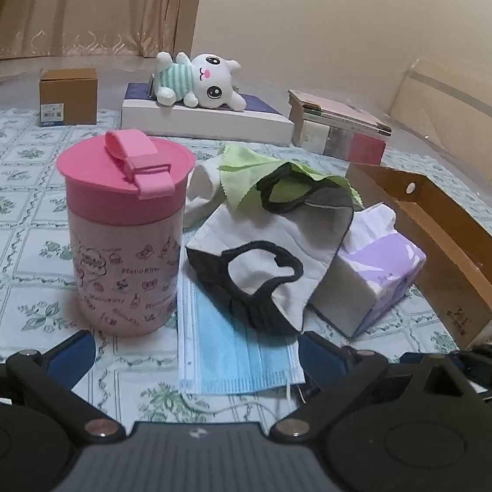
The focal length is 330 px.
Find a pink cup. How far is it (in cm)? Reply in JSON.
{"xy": [124, 178], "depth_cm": 17.7}
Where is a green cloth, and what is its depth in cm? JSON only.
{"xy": [244, 166], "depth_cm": 29.9}
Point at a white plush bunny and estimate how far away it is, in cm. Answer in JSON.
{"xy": [202, 81], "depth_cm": 56.5}
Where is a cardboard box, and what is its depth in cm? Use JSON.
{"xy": [66, 91], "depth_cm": 55.7}
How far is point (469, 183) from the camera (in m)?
0.883
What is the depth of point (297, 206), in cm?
26.1
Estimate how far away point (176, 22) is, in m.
1.644
